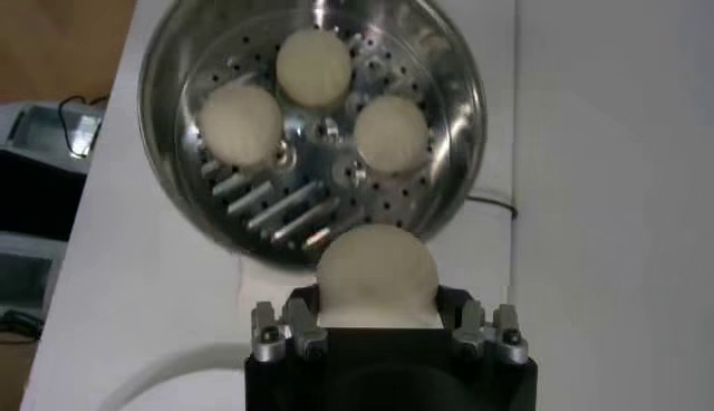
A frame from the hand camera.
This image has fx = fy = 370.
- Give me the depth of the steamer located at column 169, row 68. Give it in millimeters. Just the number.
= 329
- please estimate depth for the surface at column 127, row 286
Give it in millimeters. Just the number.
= 461
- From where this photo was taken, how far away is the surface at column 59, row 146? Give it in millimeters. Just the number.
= 1014
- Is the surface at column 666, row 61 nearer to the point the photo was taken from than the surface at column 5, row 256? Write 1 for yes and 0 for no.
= 1
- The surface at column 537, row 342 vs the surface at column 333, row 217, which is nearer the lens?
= surface at column 333, row 217
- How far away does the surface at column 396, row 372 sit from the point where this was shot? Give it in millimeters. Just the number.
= 138
